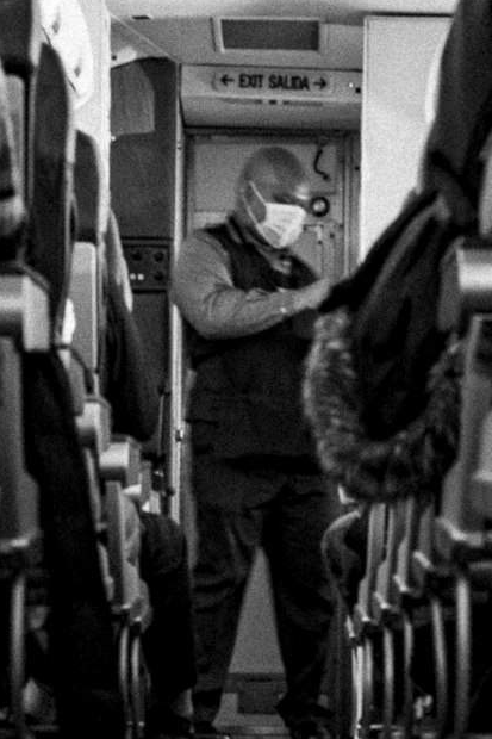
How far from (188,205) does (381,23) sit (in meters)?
1.63

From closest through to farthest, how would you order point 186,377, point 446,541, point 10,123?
point 446,541, point 10,123, point 186,377

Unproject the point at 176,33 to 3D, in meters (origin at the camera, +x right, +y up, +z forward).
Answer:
(-0.37, 1.75, 10.36)

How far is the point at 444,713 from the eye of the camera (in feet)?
10.4

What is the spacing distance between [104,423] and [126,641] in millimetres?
588

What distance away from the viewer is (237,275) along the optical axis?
8186mm

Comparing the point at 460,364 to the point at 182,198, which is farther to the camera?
the point at 182,198

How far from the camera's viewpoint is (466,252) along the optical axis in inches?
104

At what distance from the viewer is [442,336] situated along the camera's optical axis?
10.8ft

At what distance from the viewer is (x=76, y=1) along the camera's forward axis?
9251 mm

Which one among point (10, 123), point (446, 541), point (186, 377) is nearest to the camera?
point (446, 541)

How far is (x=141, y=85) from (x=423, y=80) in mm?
1644

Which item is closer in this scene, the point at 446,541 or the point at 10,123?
the point at 446,541

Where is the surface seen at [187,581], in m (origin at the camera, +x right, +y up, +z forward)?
(-0.18, -0.64, 5.85)

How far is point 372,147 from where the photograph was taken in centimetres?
971

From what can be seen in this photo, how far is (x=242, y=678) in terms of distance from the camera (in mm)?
10198

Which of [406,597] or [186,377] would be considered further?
[186,377]

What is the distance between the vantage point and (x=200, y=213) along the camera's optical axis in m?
10.9

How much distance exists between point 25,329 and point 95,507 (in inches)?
21.2

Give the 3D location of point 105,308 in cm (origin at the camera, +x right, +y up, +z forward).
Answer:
(-41, 18, 569)

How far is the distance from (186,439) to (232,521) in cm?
171

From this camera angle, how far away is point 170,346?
985cm

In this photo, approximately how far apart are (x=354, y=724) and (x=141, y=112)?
14.4 feet
